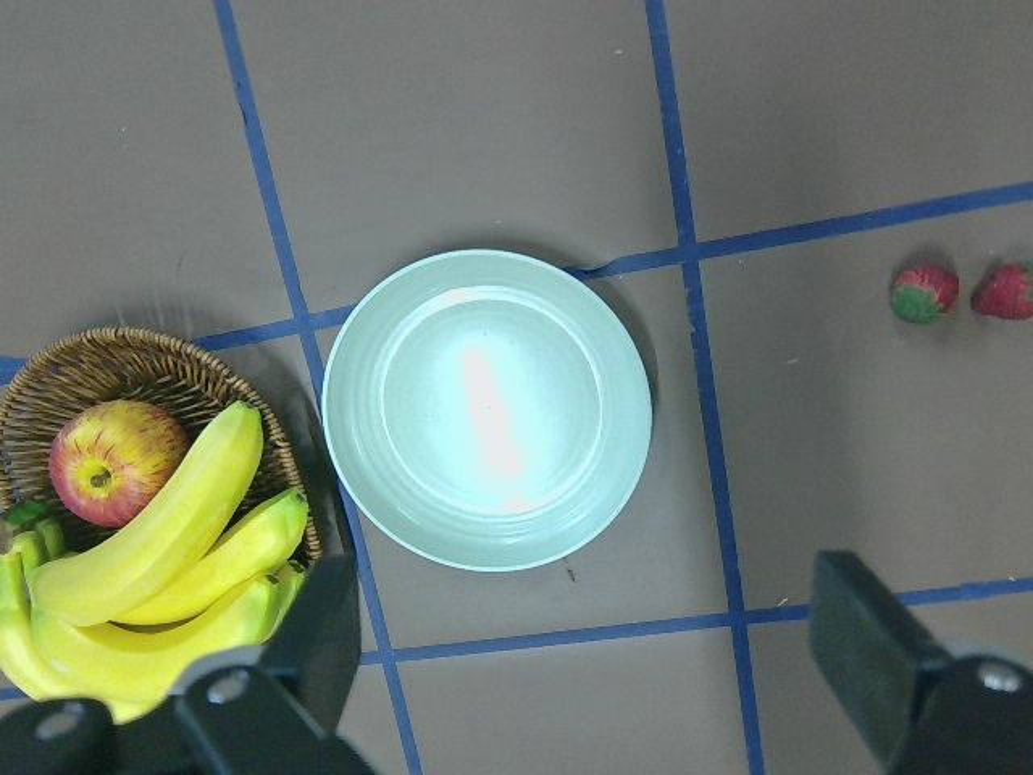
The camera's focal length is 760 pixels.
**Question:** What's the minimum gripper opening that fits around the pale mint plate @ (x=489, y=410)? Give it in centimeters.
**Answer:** 19.6 centimeters

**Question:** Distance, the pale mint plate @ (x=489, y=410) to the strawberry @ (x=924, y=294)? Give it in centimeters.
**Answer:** 24.9 centimeters

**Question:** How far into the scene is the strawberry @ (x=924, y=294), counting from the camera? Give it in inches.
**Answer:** 15.7 inches

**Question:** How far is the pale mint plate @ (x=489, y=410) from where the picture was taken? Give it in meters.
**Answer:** 0.462 meters

